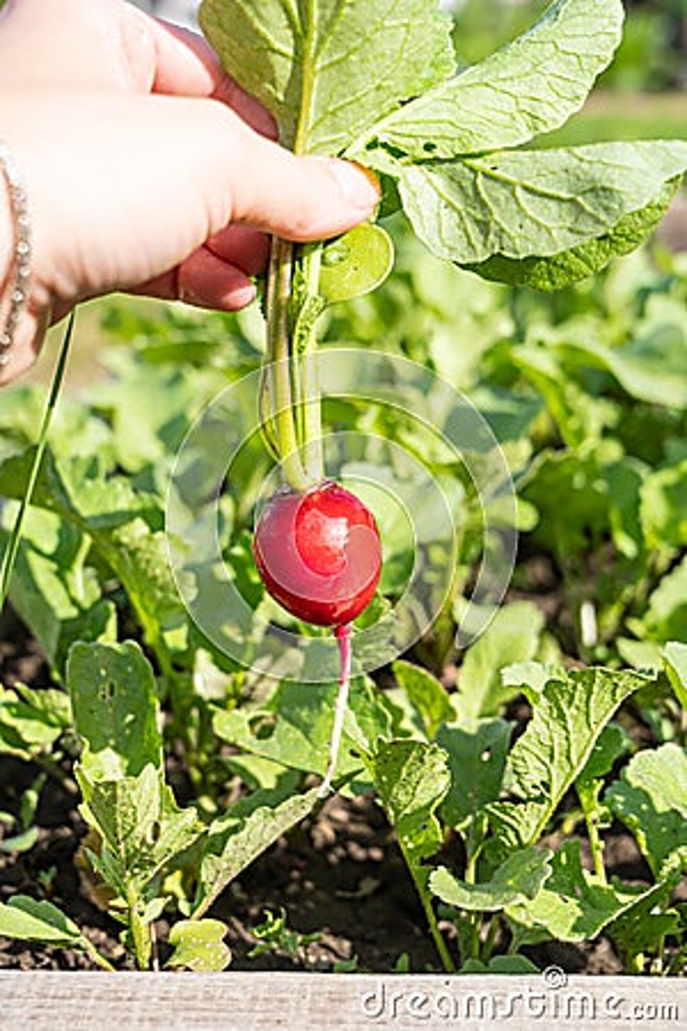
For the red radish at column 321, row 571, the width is one inch.
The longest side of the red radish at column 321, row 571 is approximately three inches.
